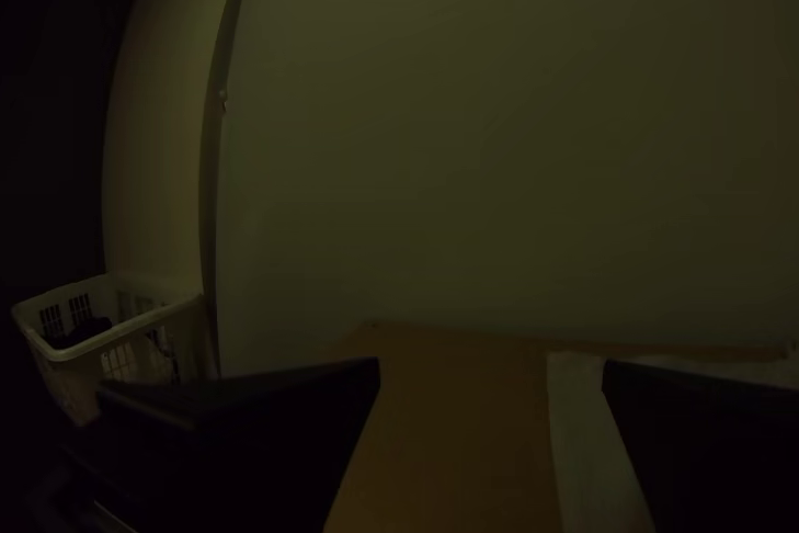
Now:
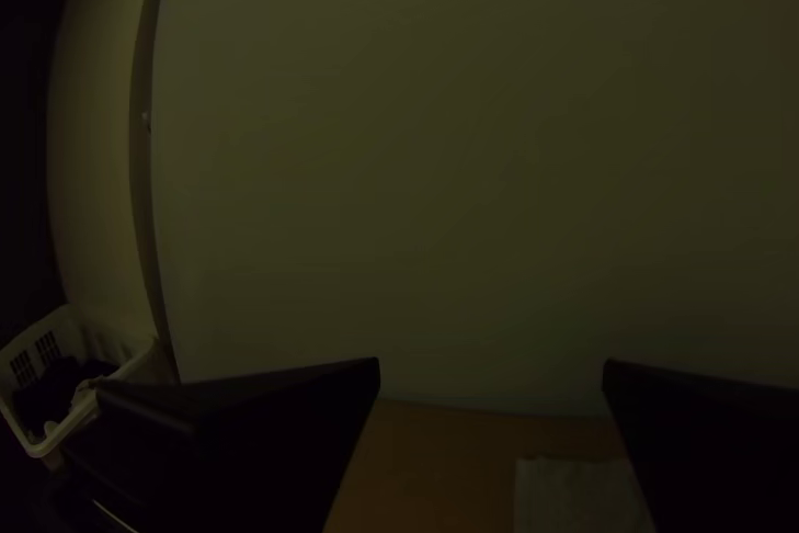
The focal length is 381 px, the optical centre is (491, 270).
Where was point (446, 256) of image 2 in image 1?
[483, 179]
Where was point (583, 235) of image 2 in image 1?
[593, 162]
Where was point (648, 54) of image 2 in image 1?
[631, 29]
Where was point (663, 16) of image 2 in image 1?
[641, 3]
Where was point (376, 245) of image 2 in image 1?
[426, 172]
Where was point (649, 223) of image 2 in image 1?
[645, 153]
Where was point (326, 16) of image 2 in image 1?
[392, 5]
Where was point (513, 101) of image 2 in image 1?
[533, 63]
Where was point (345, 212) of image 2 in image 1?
[402, 146]
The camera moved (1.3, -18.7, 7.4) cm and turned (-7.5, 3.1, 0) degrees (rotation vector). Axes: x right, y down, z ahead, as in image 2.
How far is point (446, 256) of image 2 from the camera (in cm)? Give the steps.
In image 1: (483, 179)
Lens distortion: small
Corrected for the turn = (483, 179) rotated by (7.5, -3.1, 0) degrees = (462, 124)
Shift in y = 124 - 256 = -132 px
Pixels from centre = 124 - 270 = -146 px
Depth = (focal length * move down - pixels from centre * move ahead) / shift = (381 * (-18.7) - (-146) * 7.4) / (-132) = (-7124.7 - (-1080.4)) / (-132) = -6044.3 / (-132) = 45.8 cm
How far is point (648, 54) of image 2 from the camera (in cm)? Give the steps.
In image 1: (631, 29)
Lens distortion: too large to triangulate
Depth by eye: about 36.3 cm
